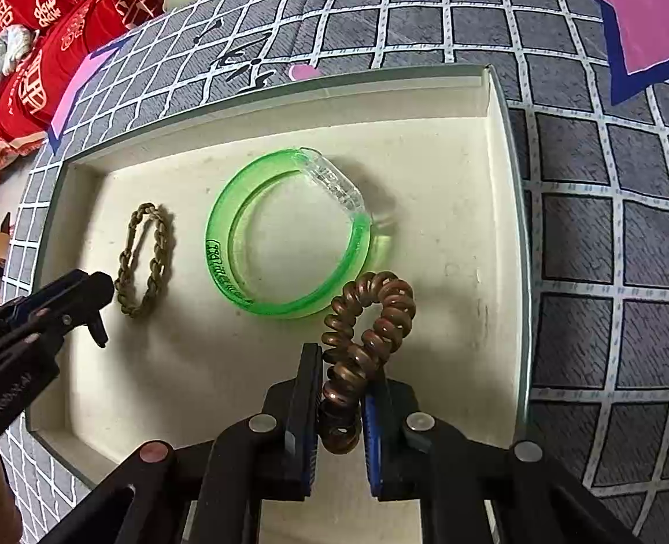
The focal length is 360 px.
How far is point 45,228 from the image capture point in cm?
19.7

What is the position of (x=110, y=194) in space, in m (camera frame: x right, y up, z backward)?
(-0.164, 0.056, -0.219)

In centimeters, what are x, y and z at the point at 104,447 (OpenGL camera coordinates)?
(-15.1, -11.6, -17.8)

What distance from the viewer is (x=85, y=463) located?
15.8 centimetres

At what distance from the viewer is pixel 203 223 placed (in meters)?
0.179

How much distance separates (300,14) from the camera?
0.650 feet

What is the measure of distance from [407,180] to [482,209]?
3.5 centimetres

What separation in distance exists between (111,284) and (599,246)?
23.8 cm

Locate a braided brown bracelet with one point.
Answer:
[144,269]

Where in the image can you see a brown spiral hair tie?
[370, 327]

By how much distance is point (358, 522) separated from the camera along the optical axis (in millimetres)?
126

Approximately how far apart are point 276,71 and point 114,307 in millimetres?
176

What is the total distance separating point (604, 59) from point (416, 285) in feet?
0.557

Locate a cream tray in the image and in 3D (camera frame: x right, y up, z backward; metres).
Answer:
[496,194], at (0.067, 0.032, -0.134)

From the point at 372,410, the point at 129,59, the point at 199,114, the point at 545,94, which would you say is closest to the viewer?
the point at 372,410

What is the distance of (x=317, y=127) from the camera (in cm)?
16.8

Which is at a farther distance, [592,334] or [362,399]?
[592,334]

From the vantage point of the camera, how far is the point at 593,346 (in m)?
0.112

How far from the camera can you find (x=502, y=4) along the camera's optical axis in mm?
154

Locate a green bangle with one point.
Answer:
[284, 234]
